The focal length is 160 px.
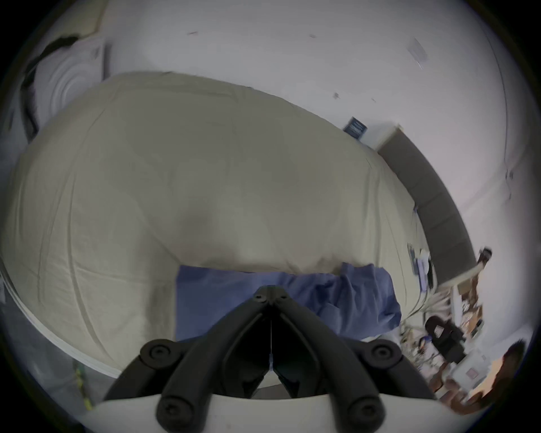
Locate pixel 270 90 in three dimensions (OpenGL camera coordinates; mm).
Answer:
(1, 794, -806)

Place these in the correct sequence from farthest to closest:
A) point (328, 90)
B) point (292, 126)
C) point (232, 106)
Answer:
point (328, 90) > point (292, 126) > point (232, 106)

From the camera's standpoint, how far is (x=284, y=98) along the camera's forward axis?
852mm

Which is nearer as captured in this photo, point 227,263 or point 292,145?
point 227,263

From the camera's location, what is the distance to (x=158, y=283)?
0.545 ft

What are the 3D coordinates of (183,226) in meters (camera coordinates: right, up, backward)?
(-0.134, -0.014, -0.221)

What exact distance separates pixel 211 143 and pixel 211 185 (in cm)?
13.3

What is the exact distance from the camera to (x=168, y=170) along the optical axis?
0.251 m

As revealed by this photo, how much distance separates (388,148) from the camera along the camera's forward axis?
1.070 m

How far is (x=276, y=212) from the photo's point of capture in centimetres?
32.0

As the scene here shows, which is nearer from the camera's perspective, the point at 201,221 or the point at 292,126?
the point at 201,221

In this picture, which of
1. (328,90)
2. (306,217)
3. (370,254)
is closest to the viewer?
(306,217)

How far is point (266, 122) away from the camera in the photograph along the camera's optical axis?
1.711 ft

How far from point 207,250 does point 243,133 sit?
35.0 cm

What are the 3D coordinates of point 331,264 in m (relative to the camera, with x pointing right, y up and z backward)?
(0.132, -0.102, -0.322)

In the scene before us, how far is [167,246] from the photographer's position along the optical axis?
19.5 cm

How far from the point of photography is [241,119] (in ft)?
1.498

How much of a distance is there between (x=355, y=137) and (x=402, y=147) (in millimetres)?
437

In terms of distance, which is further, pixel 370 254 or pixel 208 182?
pixel 370 254

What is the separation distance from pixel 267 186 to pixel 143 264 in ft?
0.907

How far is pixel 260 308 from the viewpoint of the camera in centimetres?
7.7

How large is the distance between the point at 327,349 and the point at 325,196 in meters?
0.427

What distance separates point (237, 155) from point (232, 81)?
2.635ft
